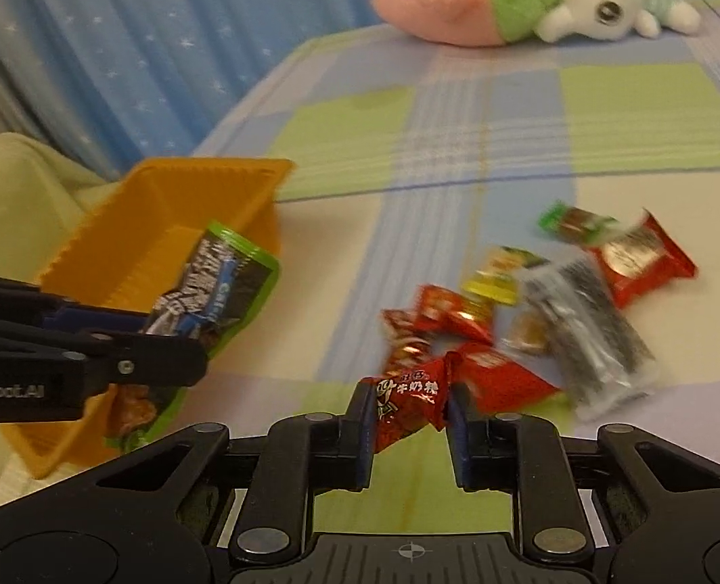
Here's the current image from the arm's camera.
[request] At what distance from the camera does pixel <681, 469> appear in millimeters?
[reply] 69
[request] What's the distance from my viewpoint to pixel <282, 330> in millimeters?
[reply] 336
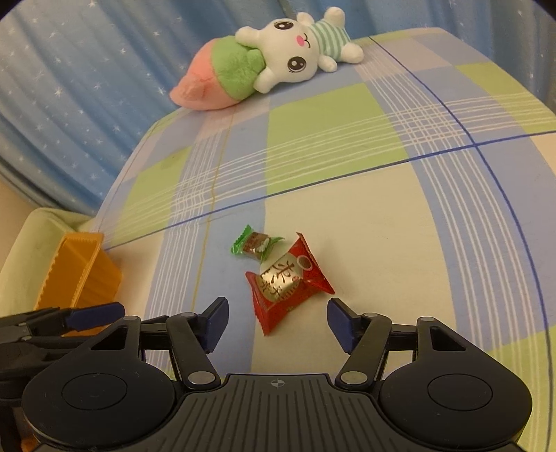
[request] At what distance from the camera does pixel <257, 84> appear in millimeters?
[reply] 372
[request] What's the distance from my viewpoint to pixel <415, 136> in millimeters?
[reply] 218
